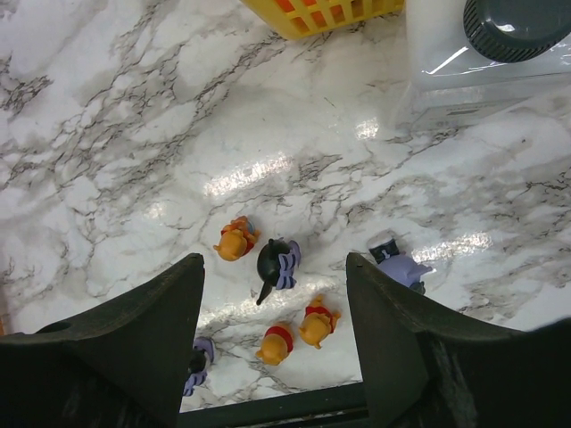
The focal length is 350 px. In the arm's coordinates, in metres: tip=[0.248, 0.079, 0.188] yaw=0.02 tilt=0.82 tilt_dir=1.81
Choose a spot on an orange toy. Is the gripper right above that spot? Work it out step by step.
Orange toy: pixel (318, 325)
Going straight down, the gripper lands at: (324, 222)
Gap right in the image ≈ -0.001 m
Gap up in the image ≈ -0.080 m
Image right, in the arm's axes = (cos(yaw), sin(yaw)) = (cos(0.02), sin(0.02)) = (1.000, 0.020)
Image up, in the arm's axes = (-sin(yaw), cos(yaw)) = (-0.020, 1.000)
Move = gap right × image right + gap up × image up = -0.001 × (1.000, 0.020) + (-0.080) × (-0.020, 1.000) = (0.001, -0.080) m
New position = tip + move = (0.248, 0.079) + (0.001, -0.080) = (0.249, -0.001) m
Length of the move = √(0.001² + (-0.080)²) = 0.080 m
Lined up (within 0.02 m)? 0.080 ≥ 0.02, so no
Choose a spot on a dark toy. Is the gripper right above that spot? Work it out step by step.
Dark toy: pixel (278, 259)
Going straight down, the gripper lands at: (324, 222)
Gap right in the image ≈ -0.029 m
Gap up in the image ≈ -0.023 m
Image right, in the arm's axes = (cos(yaw), sin(yaw)) = (cos(0.02), sin(0.02)) = (1.000, 0.020)
Image up, in the arm's axes = (-sin(yaw), cos(yaw)) = (-0.020, 1.000)
Move = gap right × image right + gap up × image up = -0.029 × (1.000, 0.020) + (-0.023) × (-0.020, 1.000) = (-0.029, -0.024) m
New position = tip + move = (0.248, 0.079) + (-0.029, -0.024) = (0.219, 0.055) m
Length of the move = √((-0.029)² + (-0.024)²) = 0.038 m
Lined up (within 0.02 m)? 0.038 ≥ 0.02, so no
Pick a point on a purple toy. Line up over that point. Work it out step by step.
Purple toy: pixel (202, 347)
Going straight down, the gripper lands at: (324, 222)
Gap right in the image ≈ -0.120 m
Gap up in the image ≈ -0.125 m
Image right, in the arm's axes = (cos(yaw), sin(yaw)) = (cos(0.02), sin(0.02)) = (1.000, 0.020)
Image up, in the arm's axes = (-sin(yaw), cos(yaw)) = (-0.020, 1.000)
Move = gap right × image right + gap up × image up = -0.120 × (1.000, 0.020) + (-0.125) × (-0.020, 1.000) = (-0.117, -0.127) m
New position = tip + move = (0.248, 0.079) + (-0.117, -0.127) = (0.131, -0.048) m
Length of the move = √((-0.117)² + (-0.127)²) = 0.173 m
Lined up already (within 0.02 m)? 0.173 ≥ 0.02, so no
